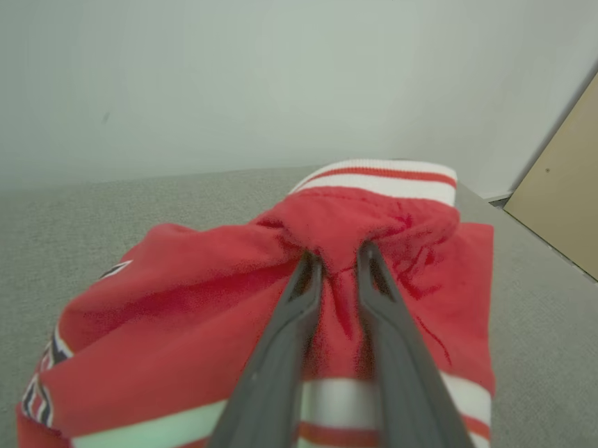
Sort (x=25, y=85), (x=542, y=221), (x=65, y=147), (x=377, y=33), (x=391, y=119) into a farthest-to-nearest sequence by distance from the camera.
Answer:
(x=542, y=221) → (x=391, y=119) → (x=377, y=33) → (x=65, y=147) → (x=25, y=85)

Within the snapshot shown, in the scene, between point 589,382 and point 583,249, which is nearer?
point 589,382

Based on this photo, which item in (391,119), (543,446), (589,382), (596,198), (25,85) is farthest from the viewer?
(596,198)

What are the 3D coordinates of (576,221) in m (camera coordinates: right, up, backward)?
(0.921, 0.012, -1.018)

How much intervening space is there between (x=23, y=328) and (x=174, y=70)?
353mm

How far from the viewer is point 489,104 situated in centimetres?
79.5

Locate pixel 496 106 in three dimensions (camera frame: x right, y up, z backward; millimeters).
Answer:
(500, 299, -816)

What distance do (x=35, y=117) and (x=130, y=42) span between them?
133mm

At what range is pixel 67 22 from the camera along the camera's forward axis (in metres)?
0.367

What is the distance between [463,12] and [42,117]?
0.671 m

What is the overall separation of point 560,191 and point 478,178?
0.342m

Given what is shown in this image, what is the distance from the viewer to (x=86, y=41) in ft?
1.258

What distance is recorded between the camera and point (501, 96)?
801 millimetres

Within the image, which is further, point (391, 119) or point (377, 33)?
point (391, 119)

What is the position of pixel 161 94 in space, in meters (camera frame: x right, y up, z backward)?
(-0.171, 0.162, -0.452)

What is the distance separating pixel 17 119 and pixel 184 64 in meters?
0.191

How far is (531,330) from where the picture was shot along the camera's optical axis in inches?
11.94

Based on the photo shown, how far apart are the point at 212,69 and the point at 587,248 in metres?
1.225

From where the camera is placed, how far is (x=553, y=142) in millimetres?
1043

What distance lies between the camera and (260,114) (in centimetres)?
53.4

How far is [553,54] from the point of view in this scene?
0.801 meters

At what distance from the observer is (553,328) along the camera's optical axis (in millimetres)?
318

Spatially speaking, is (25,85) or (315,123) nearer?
(25,85)
